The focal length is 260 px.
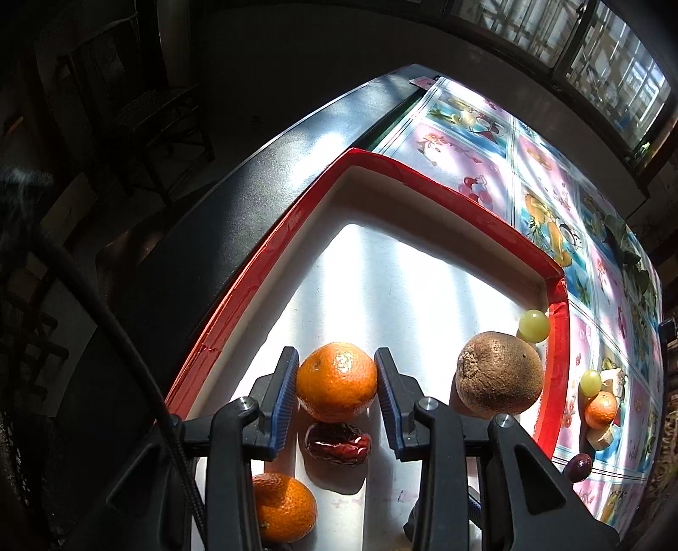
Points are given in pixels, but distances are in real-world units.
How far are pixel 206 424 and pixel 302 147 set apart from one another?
0.691ft

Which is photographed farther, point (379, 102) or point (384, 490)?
point (379, 102)

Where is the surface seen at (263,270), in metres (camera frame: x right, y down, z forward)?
(-0.037, -0.009, 0.132)

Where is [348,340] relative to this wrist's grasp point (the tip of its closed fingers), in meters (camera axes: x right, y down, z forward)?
(0.007, -0.006, 0.009)

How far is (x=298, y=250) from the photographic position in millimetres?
155

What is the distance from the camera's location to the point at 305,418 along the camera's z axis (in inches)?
4.68

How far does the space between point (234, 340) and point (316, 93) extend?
4.798 feet

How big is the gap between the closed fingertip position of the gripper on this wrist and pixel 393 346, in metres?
0.03

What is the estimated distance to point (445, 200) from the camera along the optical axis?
0.17m

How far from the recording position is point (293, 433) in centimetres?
11.5

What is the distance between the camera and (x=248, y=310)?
0.13 m

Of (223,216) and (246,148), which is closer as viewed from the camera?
(223,216)

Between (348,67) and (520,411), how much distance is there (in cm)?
140.5

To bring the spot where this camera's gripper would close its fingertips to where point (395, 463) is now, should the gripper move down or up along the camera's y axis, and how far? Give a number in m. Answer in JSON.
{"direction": "down", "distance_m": 0.059}

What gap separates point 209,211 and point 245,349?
100 mm

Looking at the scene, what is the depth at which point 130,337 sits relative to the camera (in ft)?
0.39

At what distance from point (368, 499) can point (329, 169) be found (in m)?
0.19

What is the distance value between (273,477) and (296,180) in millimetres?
186

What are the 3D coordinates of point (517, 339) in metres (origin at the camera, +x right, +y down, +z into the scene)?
(0.098, 0.028, 0.115)

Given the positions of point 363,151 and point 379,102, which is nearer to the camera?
point 363,151

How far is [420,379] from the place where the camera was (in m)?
0.14

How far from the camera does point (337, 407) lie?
9.3cm

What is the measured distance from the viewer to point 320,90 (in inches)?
43.44

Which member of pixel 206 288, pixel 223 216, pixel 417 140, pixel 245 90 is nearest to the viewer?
pixel 206 288

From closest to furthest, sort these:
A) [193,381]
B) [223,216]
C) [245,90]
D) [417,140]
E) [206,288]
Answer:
[193,381] → [206,288] → [223,216] → [417,140] → [245,90]

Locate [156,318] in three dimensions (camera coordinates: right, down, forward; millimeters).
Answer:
(-106, 18, 126)

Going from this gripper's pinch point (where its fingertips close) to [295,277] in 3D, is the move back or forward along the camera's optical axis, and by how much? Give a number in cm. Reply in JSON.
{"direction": "forward", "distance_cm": 2.0}
